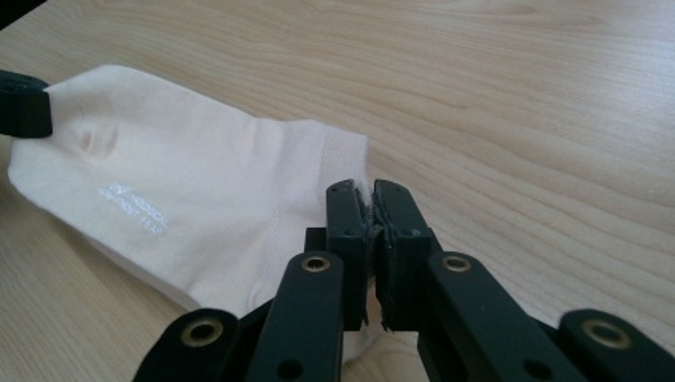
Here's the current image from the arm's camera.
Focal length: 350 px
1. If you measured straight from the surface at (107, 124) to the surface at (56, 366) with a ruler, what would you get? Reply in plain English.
That's roughly 111 mm.
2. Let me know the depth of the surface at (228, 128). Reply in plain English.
147 mm.
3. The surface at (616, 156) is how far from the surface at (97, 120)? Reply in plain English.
Looks like 240 mm.
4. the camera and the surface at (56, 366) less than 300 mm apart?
Yes.
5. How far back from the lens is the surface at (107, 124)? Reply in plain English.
Its depth is about 163 mm.
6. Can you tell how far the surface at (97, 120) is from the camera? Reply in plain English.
Depth: 164 mm.
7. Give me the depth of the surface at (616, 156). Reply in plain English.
The surface at (616, 156) sits about 153 mm away.
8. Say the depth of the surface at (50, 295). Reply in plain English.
Its depth is about 173 mm.
